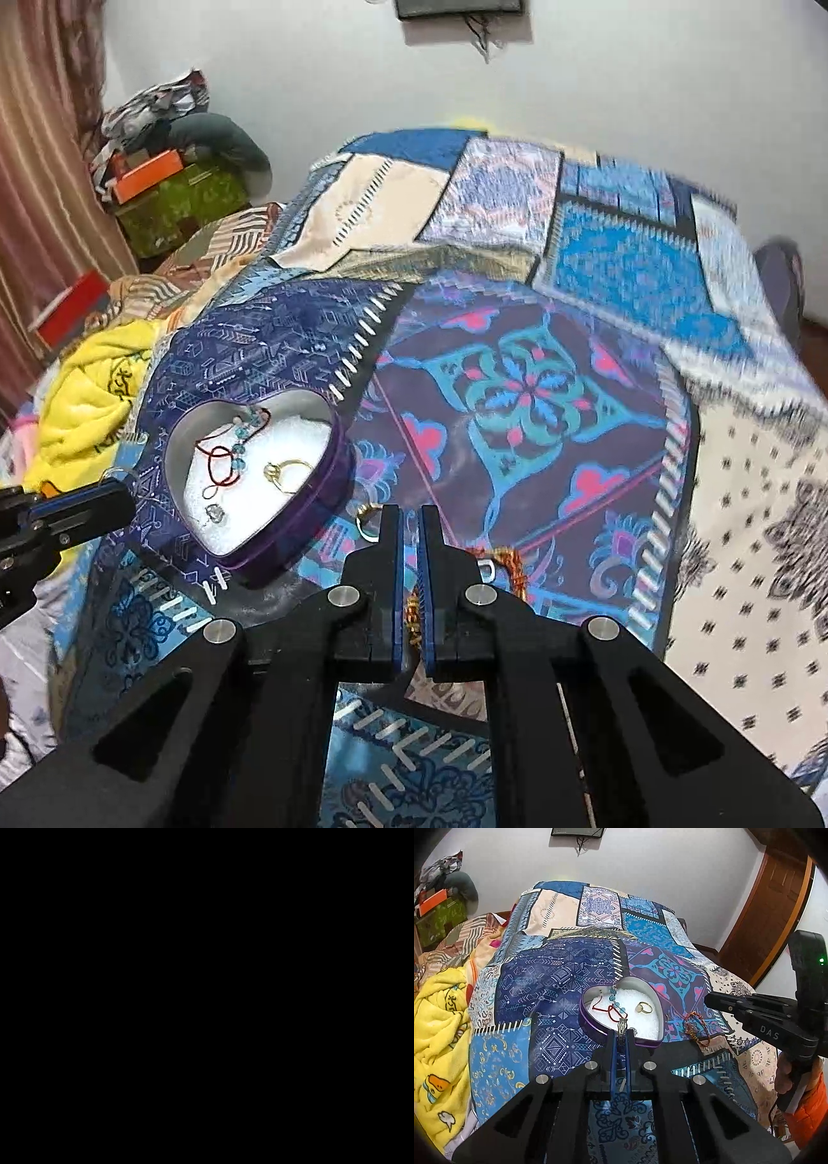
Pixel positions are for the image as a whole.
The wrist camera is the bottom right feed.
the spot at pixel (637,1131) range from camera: 4.2 inches
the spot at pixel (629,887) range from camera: 47.1 inches
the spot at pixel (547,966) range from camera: 8.5 inches
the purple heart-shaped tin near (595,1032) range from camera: 6.1 inches
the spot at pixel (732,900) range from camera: 54.6 inches
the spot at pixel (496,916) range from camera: 22.4 inches
